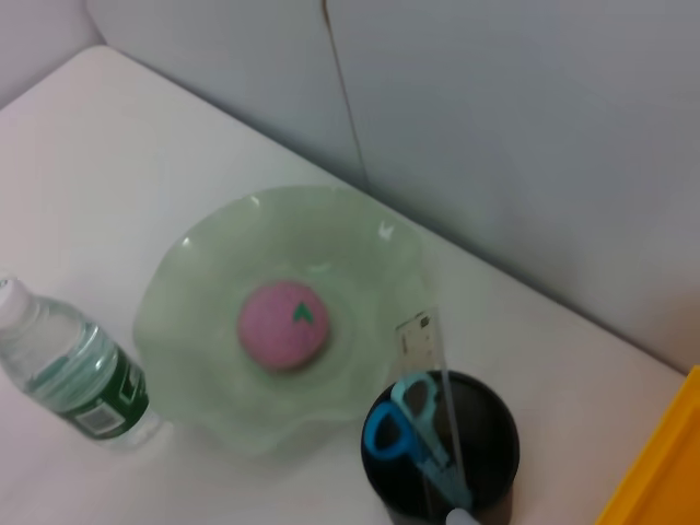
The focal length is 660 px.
Euclidean distance the spot at pixel (159, 159) to the blue scissors at (409, 424) (mm) ... 424
the spot at pixel (45, 27) depth estimate (mm) ... 754
estimated depth of the blue scissors at (409, 424) (mm) ... 363
the spot at pixel (406, 373) z-depth (mm) ... 350
closer: the spot at pixel (330, 350) or the spot at pixel (629, 231) ... spot at pixel (629, 231)
